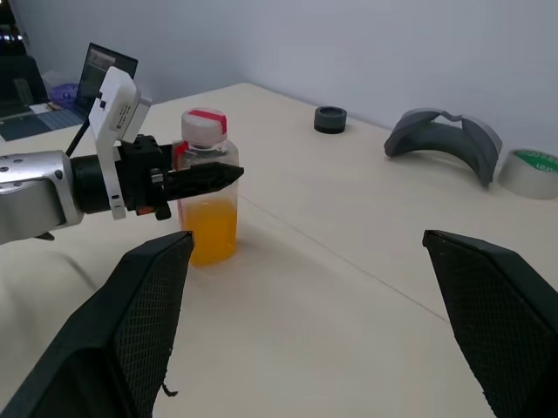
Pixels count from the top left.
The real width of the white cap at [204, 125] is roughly 4.0cm.
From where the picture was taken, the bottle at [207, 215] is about 34.9cm away.
